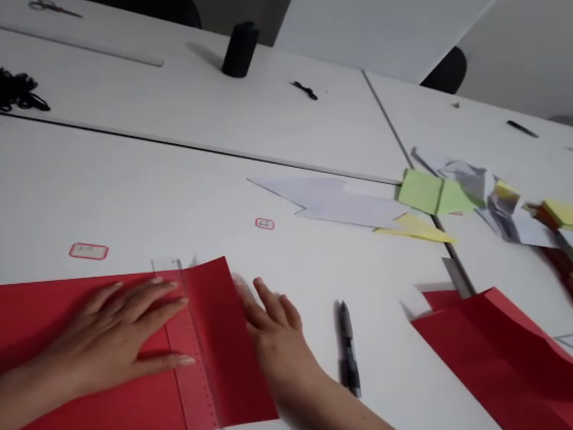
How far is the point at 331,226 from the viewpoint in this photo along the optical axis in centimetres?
51.6

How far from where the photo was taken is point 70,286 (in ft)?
0.961

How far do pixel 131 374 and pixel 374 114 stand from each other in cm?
84.0

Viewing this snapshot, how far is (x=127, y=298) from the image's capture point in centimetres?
28.1

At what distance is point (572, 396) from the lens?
36.8cm

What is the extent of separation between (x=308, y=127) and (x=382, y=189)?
21.7 centimetres

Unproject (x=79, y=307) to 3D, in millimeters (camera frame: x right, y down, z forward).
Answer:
(-199, 115, 270)

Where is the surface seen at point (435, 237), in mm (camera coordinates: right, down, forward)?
(239, 53, 581)

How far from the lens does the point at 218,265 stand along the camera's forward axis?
1.133 feet

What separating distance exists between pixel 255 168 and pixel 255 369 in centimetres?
39.5

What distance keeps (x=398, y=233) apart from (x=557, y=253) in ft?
1.171

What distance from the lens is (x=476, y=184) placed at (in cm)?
73.1

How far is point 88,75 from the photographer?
0.557m

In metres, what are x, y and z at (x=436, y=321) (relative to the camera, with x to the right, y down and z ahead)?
(0.182, 0.176, 0.410)

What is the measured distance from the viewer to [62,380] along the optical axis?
193 mm

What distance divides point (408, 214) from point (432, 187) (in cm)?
12.4

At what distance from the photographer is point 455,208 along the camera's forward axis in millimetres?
668

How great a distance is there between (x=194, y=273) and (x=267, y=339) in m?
0.126
